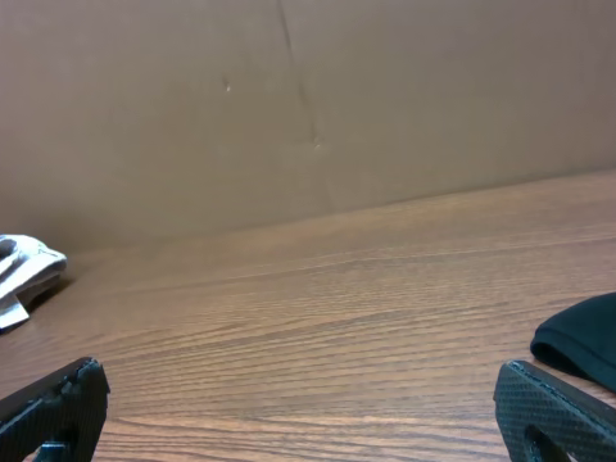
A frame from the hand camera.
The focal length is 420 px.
> How far is the point at (26, 363) from me, looking through this camera, in centimeters?
The point at (26, 363) sits about 48.7 cm away.
> How much distance separates the camera from the point at (144, 161), in centimeters?
About 66.0 cm.
> Estimate how far from the lens the point at (68, 170) is. In centimeters, please.
69.2 cm or so.
> Compute the depth of the point at (350, 163) in camera coordinates. In centimeters, please.
Roughly 60.8 cm.
> From this vantage point, how far off is the point at (96, 327), in centimeters?
Close to 52.3 cm.
